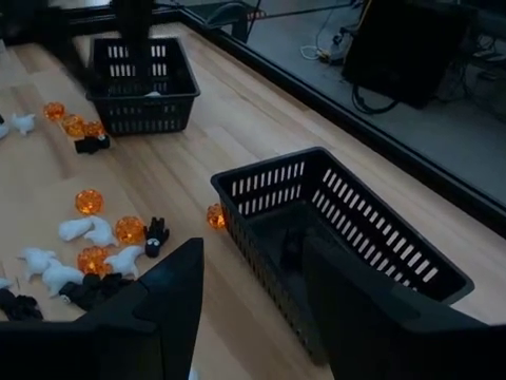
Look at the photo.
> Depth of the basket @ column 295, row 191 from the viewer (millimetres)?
317
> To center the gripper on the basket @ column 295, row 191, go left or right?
right
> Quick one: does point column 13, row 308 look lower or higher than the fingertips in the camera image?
lower
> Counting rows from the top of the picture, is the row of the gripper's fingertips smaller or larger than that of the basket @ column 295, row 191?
larger
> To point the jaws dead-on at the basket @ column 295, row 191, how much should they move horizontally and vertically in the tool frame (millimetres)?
55 right and 56 down
